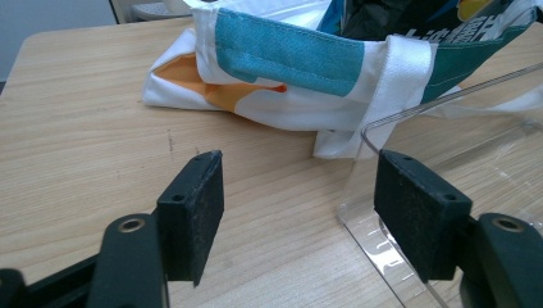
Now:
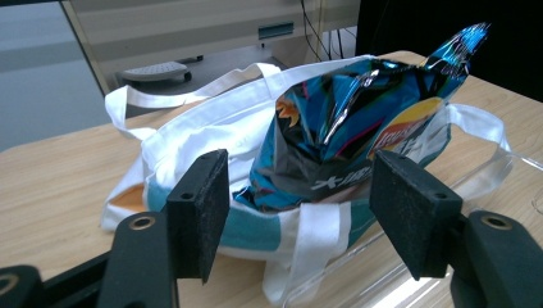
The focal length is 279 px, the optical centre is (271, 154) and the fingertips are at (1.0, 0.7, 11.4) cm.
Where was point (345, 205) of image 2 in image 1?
[433, 45]
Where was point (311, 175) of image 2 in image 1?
[391, 21]
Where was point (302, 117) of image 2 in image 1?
out of view
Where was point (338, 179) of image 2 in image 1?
[416, 36]
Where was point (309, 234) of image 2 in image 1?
[399, 58]
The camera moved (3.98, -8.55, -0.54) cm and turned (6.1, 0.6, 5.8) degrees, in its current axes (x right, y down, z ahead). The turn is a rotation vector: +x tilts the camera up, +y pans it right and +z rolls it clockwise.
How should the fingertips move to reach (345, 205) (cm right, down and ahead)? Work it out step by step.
Same point in image 1: (433, 45)
Lens distortion: small
Without the rotation = (433, 45) rotated by (-6.1, -0.6, -5.8) degrees = (413, 64)
Disparity in y = 64 − 205 = -141 px
Pixels from centre = 64 − 154 = -90 px
Depth = (focal length × move down − pixels from centre × move ahead) ÷ disparity = (279 × (-8.55) − (-90) × (-0.54)) ÷ (-141) = (-2385.45 − 48.6) ÷ (-141) = -2434.05 ÷ (-141) = 17.3 cm
Right of the camera = (x − centre x) × depth ÷ focal length = (345 − 271) × 17.3 ÷ 279 = 4.6 cm
Down from the camera = (y − centre y) × depth ÷ focal length = (205 − 154) × 17.3 ÷ 279 = 3.2 cm
Offset = (right, down, depth) − fingertips = (4.6, 3.2, 17.3) − (1.0, 0.7, 11.4) = (3.6, 2.5, 5.9) cm
Between the fingers? no
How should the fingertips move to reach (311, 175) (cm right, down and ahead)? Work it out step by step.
Same point in image 1: (391, 21)
Lens distortion: small
Without the rotation = (391, 21) rotated by (-6.1, -0.6, -5.8) degrees = (370, 46)
Disparity in y = 46 − 175 = -129 px
Pixels from centre = 46 − 154 = -108 px
Depth = (focal length × move down − pixels from centre × move ahead) ÷ disparity = (279 × (-8.55) − (-108) × (-0.54)) ÷ (-129) = (-2385.45 − 58.32) ÷ (-129) = -2443.77 ÷ (-129) = 18.9 cm
Right of the camera = (x − centre x) × depth ÷ focal length = (311 − 271) × 18.9 ÷ 279 = 2.7 cm
Down from the camera = (y − centre y) × depth ÷ focal length = (175 − 154) × 18.9 ÷ 279 = 1.4 cm
Offset = (right, down, depth) − fingertips = (2.7, 1.4, 18.9) − (1.0, 0.7, 11.4) = (1.7, 0.7, 7.5) cm
Between the fingers? no
